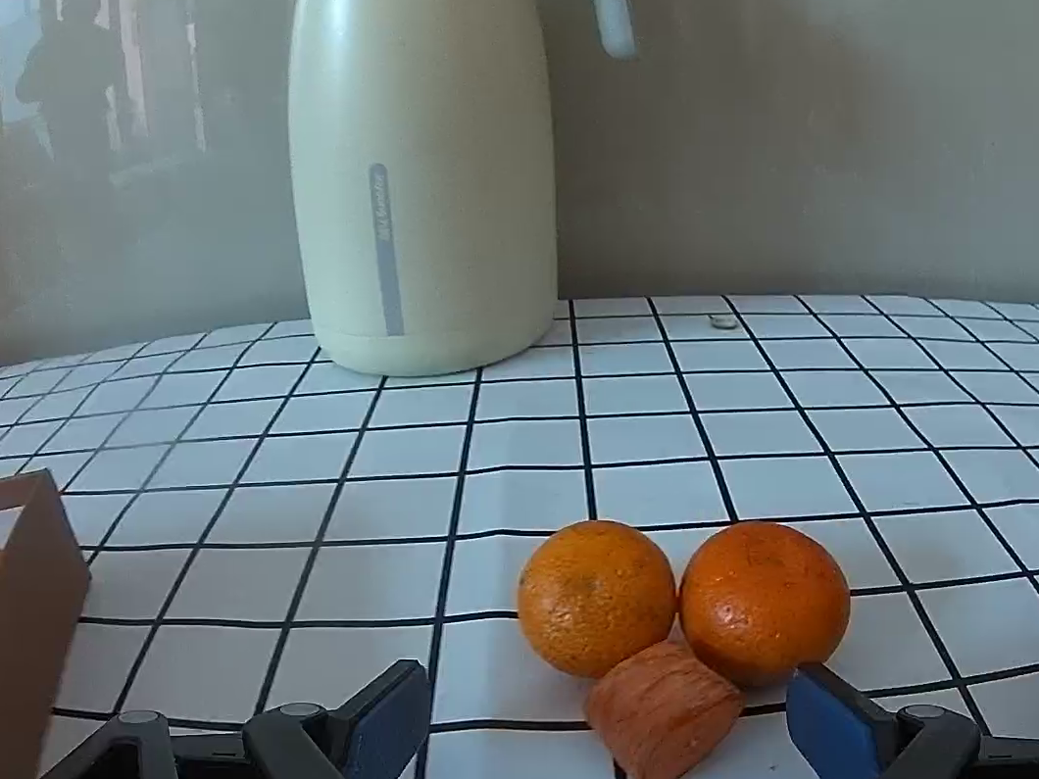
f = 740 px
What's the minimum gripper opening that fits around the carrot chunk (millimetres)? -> Looks like 28 mm.
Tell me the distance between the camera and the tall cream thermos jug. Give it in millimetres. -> Roughly 278 mm from the viewpoint.
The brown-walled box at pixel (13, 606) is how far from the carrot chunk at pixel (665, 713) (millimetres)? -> My estimate is 179 mm.
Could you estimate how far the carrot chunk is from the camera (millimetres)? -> 149 mm.
